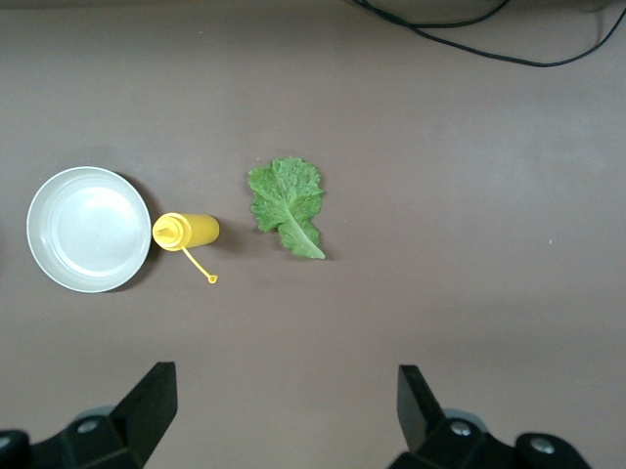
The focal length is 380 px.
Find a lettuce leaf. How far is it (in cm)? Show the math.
Pixel: (286, 205)
Endpoints: (284, 158), (287, 249)
Size in pixels = √((287 − 284)² + (249 − 158)²) = 91 px
Actual size ≈ 14.1 cm
Depth = focal length × actual size / size in pixels = 380 × 14.1 / 91 = 58.9 cm
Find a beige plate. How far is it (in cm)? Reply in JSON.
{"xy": [90, 230], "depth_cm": 60.6}
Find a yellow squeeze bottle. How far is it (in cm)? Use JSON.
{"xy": [187, 231], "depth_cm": 43.7}
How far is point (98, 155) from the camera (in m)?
0.606
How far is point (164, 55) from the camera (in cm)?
59.3
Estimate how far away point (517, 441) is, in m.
0.100
